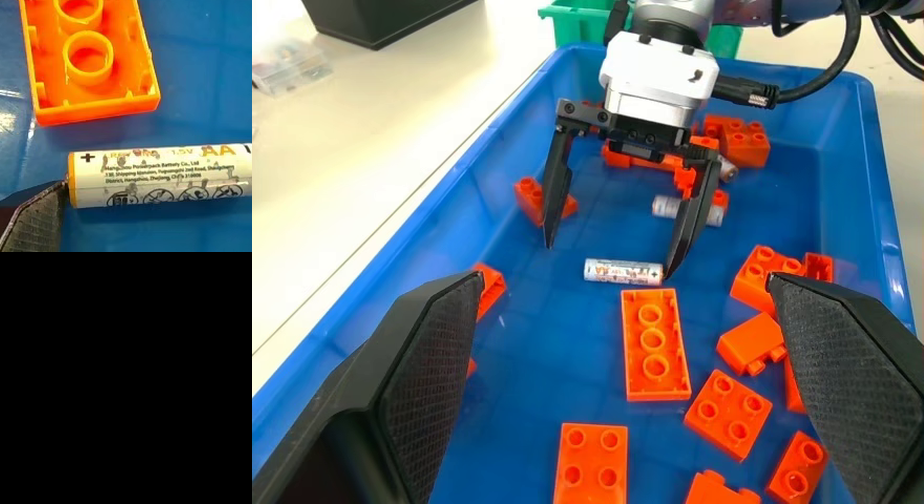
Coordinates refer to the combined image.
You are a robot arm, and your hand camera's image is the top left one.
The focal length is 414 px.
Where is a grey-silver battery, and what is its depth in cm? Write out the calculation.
Location: (167, 176)
Opposite edges: (163, 147), (166, 201)
Apparent size = sqrt((166 - 163)**2 + (201 - 147)**2) = 54 px
True size ~ 1.3 cm
Depth = focal length * true size / apparent size = 414 * 1.3 / 54 = 10.0 cm
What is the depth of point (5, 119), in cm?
11.1
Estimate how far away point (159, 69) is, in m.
0.121
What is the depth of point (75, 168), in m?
0.097
